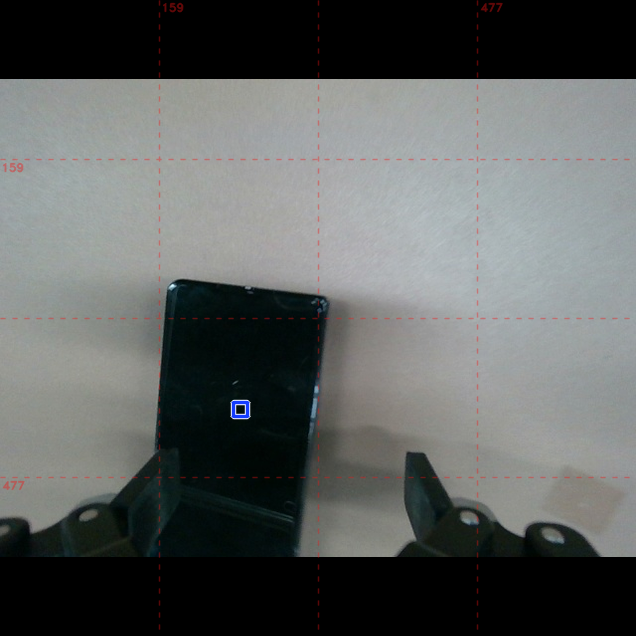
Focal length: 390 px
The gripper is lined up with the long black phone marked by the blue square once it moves 0.023 metres left and 0.022 metres up.
